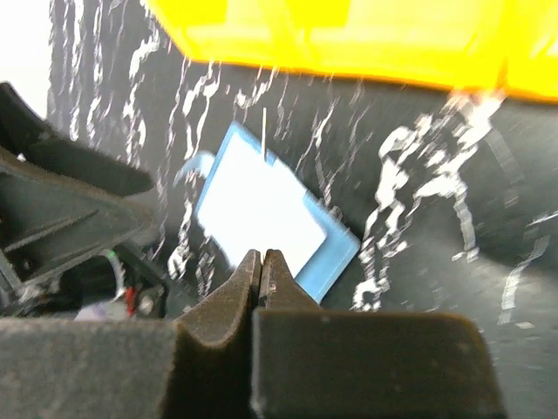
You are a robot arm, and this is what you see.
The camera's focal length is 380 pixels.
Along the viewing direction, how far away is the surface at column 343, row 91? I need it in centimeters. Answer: 26.1cm
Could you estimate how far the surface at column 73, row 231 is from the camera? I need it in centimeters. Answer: 21.6cm
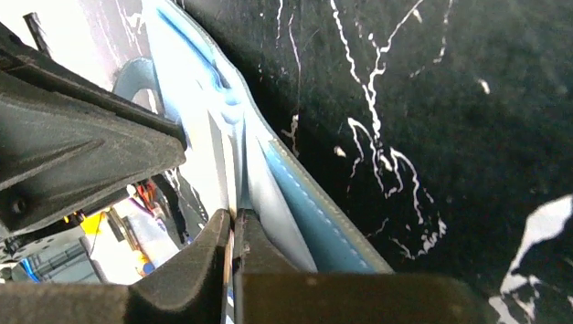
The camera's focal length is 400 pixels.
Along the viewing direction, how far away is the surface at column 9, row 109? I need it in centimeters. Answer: 13.6cm
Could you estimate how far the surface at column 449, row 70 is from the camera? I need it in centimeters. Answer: 7.1cm
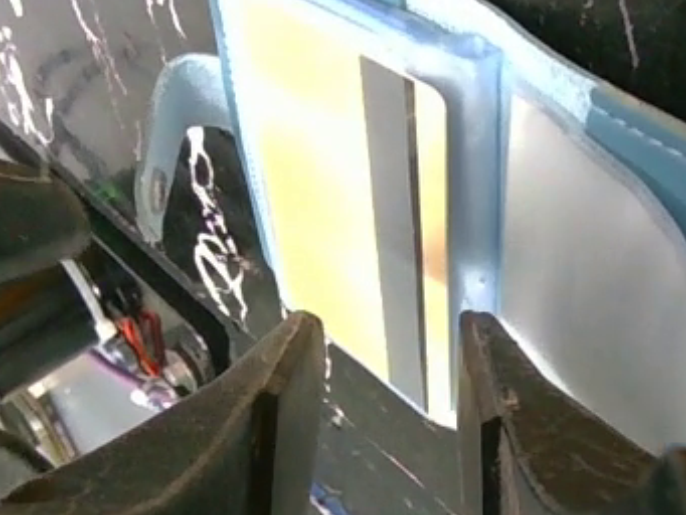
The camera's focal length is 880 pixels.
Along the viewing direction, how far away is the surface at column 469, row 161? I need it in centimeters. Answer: 14.2cm
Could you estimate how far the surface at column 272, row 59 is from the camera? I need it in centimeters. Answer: 17.3cm
